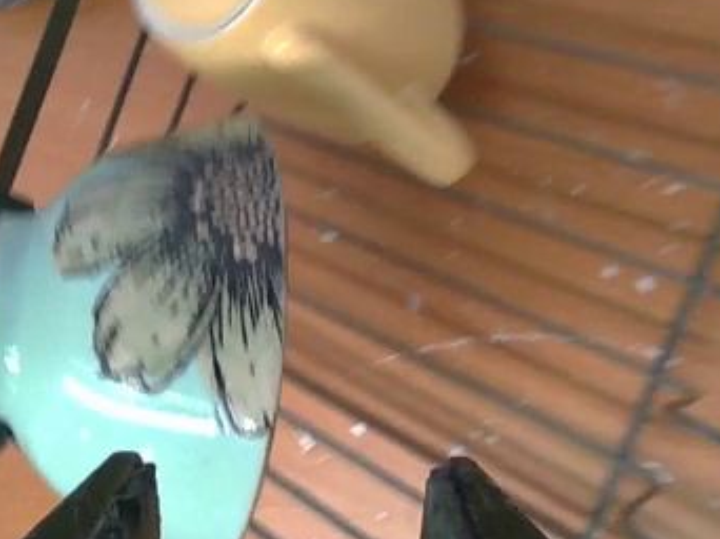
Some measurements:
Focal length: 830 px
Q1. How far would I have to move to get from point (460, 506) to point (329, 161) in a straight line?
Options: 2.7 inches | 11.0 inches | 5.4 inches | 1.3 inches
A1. 11.0 inches

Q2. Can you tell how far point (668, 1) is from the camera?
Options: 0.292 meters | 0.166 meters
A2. 0.292 meters

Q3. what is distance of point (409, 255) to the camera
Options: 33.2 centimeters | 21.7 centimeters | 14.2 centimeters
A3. 33.2 centimeters

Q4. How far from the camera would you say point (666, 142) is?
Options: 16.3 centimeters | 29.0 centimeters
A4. 29.0 centimeters

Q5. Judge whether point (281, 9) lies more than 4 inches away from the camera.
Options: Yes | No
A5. Yes

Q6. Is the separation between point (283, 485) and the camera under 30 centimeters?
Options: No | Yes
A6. No

